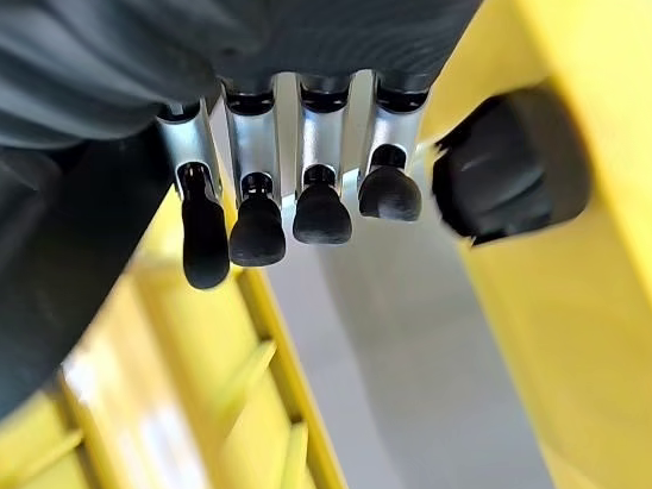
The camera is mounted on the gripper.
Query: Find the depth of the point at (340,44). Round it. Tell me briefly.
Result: The scene depth at the point at (340,44) is 7 centimeters.
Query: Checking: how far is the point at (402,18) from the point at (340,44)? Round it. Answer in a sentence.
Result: Between the point at (402,18) and the point at (340,44), the distance is 1 centimeter.
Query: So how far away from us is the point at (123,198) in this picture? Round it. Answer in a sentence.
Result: In camera coordinates, the point at (123,198) has a depth of 8 centimeters.
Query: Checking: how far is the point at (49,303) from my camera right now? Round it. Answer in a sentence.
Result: Measured from the camera, the point at (49,303) is 7 centimeters away.
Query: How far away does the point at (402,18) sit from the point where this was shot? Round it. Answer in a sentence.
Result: In this image, the depth of the point at (402,18) is roughly 6 centimeters.
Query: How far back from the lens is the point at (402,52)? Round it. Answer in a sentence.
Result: The distance from the camera to the point at (402,52) comes out to 7 centimeters.
